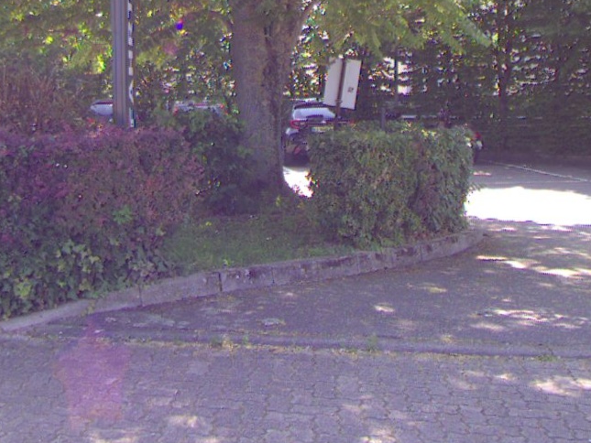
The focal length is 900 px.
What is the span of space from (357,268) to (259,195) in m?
2.85

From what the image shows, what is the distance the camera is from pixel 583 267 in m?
7.72

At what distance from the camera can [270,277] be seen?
667 centimetres

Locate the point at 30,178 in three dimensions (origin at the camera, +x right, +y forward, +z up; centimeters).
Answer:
(-167, 552, 25)

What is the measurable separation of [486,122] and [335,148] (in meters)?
15.8

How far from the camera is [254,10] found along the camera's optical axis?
9621mm

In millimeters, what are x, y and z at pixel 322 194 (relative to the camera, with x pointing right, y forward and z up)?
(218, 7920, 233)

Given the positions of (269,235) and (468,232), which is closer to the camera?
(269,235)

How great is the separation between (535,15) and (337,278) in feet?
48.7

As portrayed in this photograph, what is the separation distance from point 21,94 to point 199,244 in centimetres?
198

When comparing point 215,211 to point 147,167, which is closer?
point 147,167

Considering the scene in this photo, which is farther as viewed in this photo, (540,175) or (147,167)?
(540,175)

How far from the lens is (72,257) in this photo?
577cm

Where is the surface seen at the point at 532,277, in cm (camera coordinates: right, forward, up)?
(173, 714, -39)

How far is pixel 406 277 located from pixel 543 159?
529 inches

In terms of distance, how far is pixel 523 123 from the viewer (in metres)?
22.2

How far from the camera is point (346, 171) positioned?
7.81 meters

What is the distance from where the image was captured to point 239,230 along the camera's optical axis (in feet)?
27.9

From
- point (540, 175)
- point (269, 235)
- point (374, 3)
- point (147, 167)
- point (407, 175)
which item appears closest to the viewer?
point (147, 167)

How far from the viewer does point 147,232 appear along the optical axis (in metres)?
6.45

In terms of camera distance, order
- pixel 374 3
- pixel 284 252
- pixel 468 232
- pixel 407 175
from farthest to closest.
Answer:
1. pixel 374 3
2. pixel 468 232
3. pixel 407 175
4. pixel 284 252

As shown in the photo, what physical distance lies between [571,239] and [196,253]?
4.16m

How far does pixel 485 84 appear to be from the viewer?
26701 mm
